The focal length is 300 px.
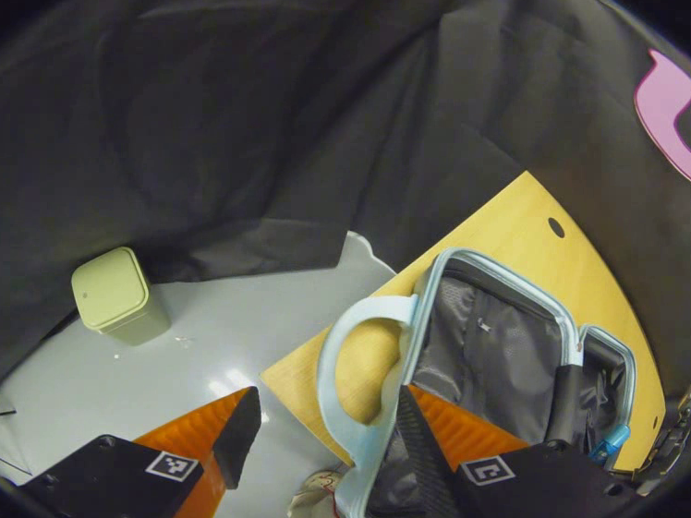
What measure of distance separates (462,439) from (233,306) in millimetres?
951

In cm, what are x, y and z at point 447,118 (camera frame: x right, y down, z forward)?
(27.9, -43.7, 69.0)

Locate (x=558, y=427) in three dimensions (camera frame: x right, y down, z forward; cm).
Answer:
(24.1, 20.6, 21.2)

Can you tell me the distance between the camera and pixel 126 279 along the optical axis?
0.611 metres

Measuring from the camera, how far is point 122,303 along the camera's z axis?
579 millimetres

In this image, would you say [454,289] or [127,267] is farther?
[127,267]

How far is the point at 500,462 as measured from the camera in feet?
0.191

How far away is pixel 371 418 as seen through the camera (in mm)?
229

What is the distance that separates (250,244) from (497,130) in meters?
0.827

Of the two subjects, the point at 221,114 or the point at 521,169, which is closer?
the point at 221,114

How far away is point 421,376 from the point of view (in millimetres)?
235

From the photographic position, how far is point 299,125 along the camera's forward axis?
1.984 ft

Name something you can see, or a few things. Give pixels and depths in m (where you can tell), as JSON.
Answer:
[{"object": "looped handle", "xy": [335, 370]}, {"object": "pale green lidded bin", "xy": [117, 295], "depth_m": 0.583}, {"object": "suitcase", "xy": [484, 342], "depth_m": 0.278}]

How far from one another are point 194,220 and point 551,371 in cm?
77.2

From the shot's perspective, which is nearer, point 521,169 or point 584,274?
point 584,274

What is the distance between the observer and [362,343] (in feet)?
0.872

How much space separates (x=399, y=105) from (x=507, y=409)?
0.803m

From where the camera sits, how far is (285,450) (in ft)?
2.285
